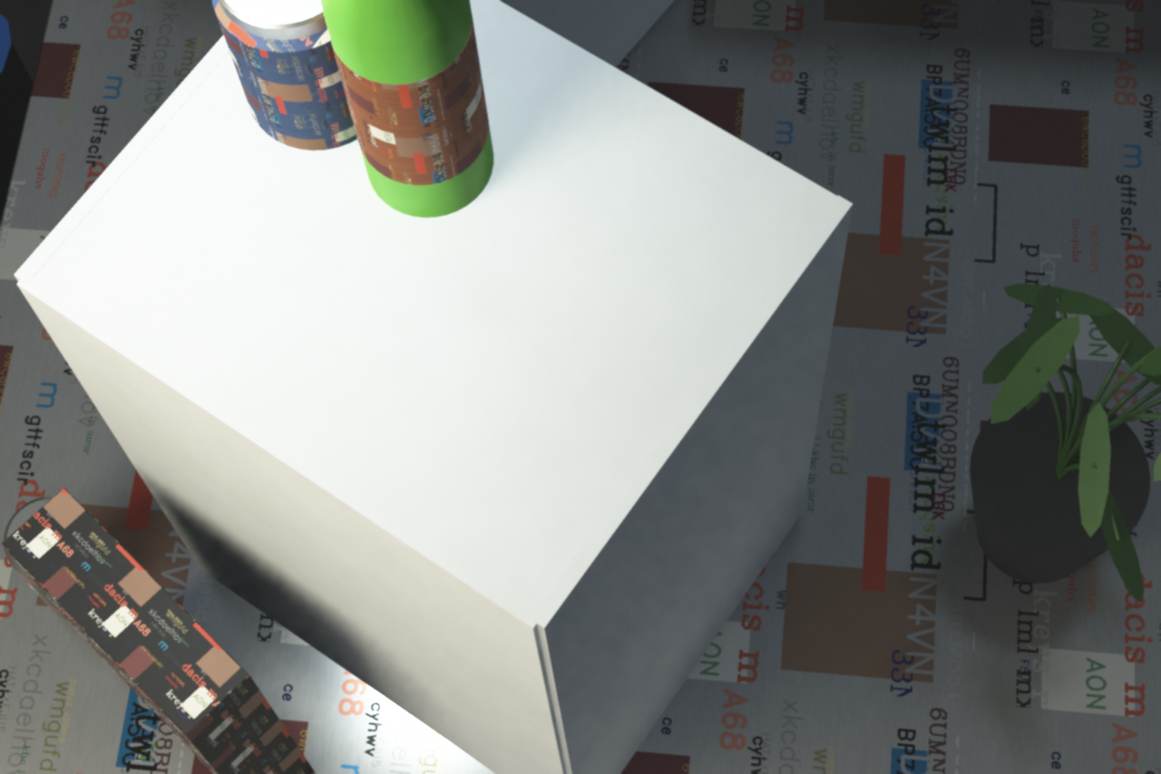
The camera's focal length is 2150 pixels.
Q: Which is closer: the point at (1007, 531), the point at (801, 162)?
A: The point at (1007, 531).
Q: How far into the scene is the box at (153, 643), counting from the camera? Use centimetres. A rough figure will do. Spell it out.
A: One hundred forty-two centimetres.
Q: Compute the depth of the point at (938, 92) in camera coordinates. Use centimetres. A rough figure will do. Spell it out.
A: One hundred eighty-nine centimetres.
Q: From this vantage point, how far off is the point at (492, 386)? Use centimetres. A rough figure will do. Spell it out.
A: One hundred twenty-one centimetres.
Q: How far off is the point at (415, 600) from whoever took this picture? Use centimetres. A rough figure will do. Spell it out.
A: One hundred twenty-nine centimetres.
Q: Depth reading at the point at (461, 734)? Use centimetres. A rough figure will do. Spell it out.
A: One hundred sixty-one centimetres.
Q: How far is the point at (801, 162) to the box at (153, 643)? Use centimetres. A rough figure will do. Spell it out.
A: Seventy-four centimetres.
